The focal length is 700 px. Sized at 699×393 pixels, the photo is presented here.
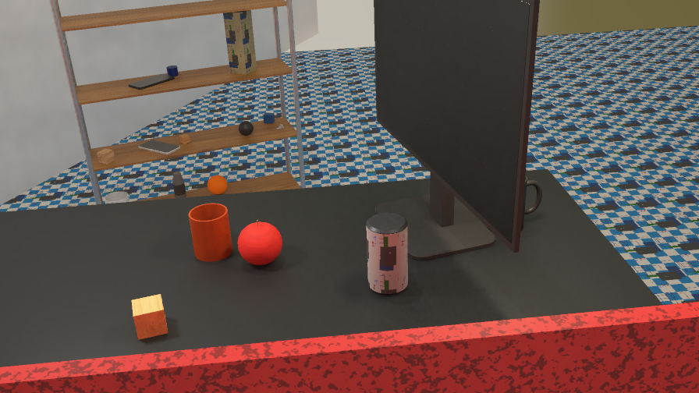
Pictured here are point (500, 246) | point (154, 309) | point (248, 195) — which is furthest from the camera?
point (248, 195)

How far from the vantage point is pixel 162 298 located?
1155 millimetres

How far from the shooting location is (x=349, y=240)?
4.262 feet

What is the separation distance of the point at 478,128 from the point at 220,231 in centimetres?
48.7

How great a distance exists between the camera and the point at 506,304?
1103mm

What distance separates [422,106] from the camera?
1269mm

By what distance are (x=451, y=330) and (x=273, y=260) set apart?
0.682 metres

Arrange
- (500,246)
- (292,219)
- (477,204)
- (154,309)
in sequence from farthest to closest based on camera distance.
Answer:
(292,219), (500,246), (477,204), (154,309)

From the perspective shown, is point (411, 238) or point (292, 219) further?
point (292, 219)

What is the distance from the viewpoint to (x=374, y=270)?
1122 millimetres

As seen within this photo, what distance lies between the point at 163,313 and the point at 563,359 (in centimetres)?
65.9

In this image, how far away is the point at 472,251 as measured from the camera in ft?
4.094

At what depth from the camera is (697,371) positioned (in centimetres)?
60.6

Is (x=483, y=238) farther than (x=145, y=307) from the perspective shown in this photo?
Yes

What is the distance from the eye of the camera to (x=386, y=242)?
1089 millimetres

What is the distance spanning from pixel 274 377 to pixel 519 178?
0.538 metres

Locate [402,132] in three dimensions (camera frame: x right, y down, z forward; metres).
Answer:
(0.107, -0.128, 1.390)

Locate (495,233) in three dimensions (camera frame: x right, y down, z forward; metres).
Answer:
(0.226, 0.057, 1.076)

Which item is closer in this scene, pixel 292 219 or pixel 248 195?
pixel 292 219

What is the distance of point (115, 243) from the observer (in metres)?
1.323

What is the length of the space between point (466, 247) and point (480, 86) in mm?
327

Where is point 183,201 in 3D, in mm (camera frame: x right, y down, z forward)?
(-350, 11, 1470)

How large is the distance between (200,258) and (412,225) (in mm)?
398
